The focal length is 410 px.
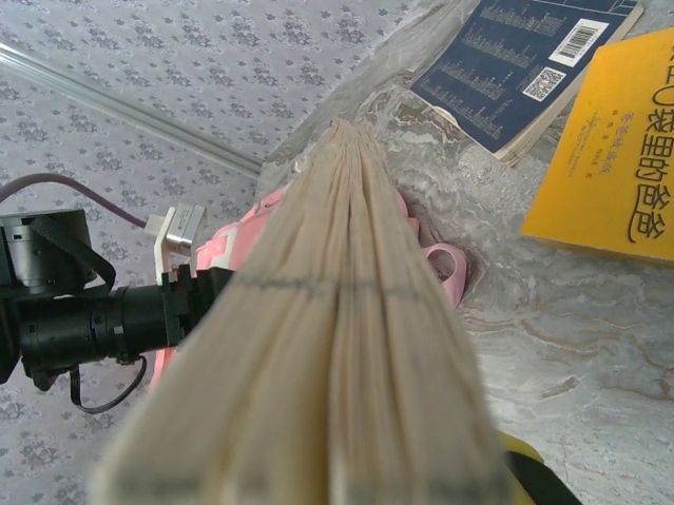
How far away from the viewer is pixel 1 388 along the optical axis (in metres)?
0.63

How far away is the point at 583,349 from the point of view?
239mm

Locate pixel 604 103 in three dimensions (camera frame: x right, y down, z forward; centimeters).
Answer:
(17.3, -9.6, 26.2)

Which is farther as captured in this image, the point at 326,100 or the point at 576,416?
the point at 326,100

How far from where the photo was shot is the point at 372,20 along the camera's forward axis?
621 millimetres

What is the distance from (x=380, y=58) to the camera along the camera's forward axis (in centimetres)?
60.2

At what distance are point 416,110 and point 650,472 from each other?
39.2 centimetres

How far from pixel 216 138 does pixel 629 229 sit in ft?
2.83

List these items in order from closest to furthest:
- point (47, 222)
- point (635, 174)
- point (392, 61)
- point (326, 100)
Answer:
point (635, 174) < point (47, 222) < point (392, 61) < point (326, 100)

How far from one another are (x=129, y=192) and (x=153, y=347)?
0.59 m

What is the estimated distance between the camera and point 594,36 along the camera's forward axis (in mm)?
293

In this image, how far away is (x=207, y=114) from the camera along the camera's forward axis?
2.835 feet

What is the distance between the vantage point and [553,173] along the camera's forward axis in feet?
0.91

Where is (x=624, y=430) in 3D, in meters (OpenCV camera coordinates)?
(0.149, 0.092, 0.210)

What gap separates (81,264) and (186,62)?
1.834ft

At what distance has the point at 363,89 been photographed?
2.016ft

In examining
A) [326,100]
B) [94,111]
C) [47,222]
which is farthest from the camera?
[94,111]

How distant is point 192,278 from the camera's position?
344mm

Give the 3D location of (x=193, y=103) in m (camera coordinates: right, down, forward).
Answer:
(-0.293, -0.304, 0.839)

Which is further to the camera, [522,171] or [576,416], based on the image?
[522,171]

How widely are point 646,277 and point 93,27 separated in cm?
85.6

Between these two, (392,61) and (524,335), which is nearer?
(524,335)

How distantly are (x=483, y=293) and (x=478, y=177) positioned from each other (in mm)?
106
